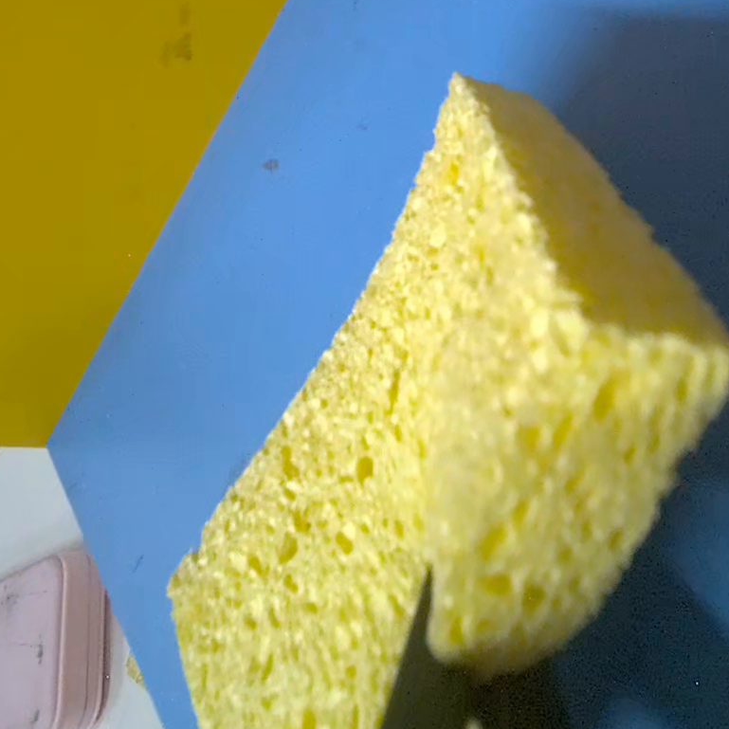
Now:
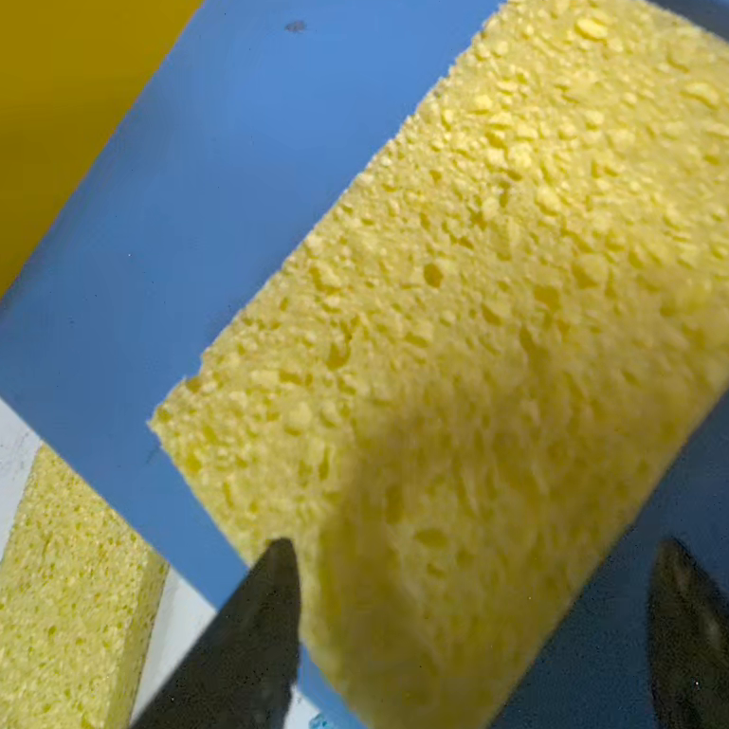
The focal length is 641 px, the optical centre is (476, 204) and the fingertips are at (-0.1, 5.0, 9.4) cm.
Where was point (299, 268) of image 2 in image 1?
[274, 447]
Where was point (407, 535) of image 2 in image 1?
out of view
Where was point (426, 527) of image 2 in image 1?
out of view
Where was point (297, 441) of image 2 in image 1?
[252, 634]
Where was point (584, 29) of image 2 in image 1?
[466, 190]
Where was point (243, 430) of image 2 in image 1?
[218, 613]
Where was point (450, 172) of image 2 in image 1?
[377, 353]
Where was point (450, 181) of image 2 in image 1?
[377, 363]
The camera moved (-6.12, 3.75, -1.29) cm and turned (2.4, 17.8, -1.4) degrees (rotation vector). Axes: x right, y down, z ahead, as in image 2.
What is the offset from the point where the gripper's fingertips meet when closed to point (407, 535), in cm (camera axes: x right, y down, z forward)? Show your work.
Match in image 1: out of view, so can't triangulate
Depth ≈ 10.4 cm
Right of the camera ≈ -1.1 cm
Down from the camera ≈ 5.0 cm
Offset = (right, down, depth) - fingertips = (-1.1, 5.0, 10.4) - (-0.1, 5.0, 9.4) = (-1.0, 0.0, 1.0) cm
Would closing now pinch that exact spot? maybe
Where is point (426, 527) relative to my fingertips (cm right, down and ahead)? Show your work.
Match in image 1: out of view, so can't triangulate
Depth ≈ 10.3 cm
Right of the camera ≈ -0.8 cm
Down from the camera ≈ 4.9 cm
Offset = (right, down, depth) - fingertips = (-0.8, 4.9, 10.3) - (-0.1, 5.0, 9.4) = (-0.7, -0.1, 0.9) cm
Would closing now pinch that exact spot? maybe
